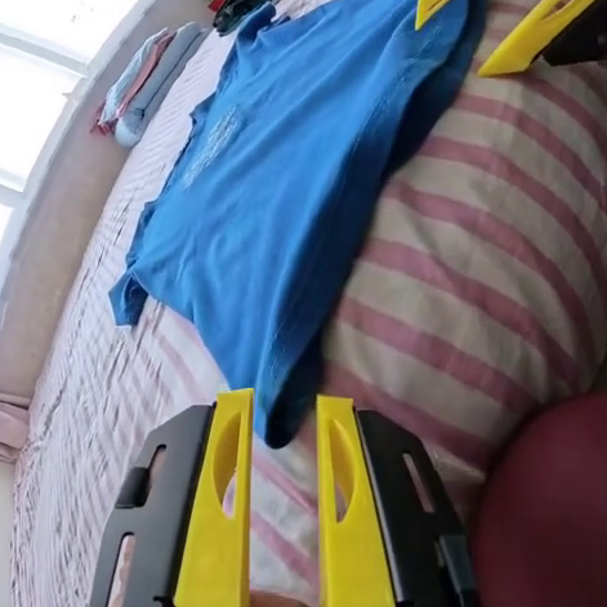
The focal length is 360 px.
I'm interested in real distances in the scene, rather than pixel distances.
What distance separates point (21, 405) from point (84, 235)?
4.803 ft

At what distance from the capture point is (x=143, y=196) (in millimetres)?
1192

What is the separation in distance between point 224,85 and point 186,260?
60.6 centimetres

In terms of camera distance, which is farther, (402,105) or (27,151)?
(27,151)

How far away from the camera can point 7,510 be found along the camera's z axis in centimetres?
169.4

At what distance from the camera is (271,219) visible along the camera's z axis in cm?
39.8

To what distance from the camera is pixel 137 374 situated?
0.615m

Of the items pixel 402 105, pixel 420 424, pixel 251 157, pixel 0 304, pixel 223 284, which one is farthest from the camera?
pixel 0 304

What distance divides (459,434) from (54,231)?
2.986 m

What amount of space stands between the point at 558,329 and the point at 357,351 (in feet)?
0.512

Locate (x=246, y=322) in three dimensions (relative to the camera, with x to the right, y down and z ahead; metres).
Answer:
(-0.056, 0.018, 0.360)

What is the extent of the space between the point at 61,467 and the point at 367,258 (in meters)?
1.189

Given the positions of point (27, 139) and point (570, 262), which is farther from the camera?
point (27, 139)

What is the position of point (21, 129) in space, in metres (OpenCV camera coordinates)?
(-2.228, -1.612, 2.339)

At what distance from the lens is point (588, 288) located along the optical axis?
0.253m

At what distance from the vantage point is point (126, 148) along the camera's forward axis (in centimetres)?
250.7

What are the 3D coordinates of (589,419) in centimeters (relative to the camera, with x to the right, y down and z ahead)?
(19.3, 6.3, 19.2)

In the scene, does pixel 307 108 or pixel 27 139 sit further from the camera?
pixel 27 139

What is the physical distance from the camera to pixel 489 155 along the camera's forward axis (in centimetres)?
24.2

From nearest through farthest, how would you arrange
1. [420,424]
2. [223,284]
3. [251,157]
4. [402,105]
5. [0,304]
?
1. [420,424]
2. [402,105]
3. [223,284]
4. [251,157]
5. [0,304]

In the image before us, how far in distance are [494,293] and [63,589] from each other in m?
1.102

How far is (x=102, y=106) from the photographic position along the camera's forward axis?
2379 mm

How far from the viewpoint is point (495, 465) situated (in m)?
0.234
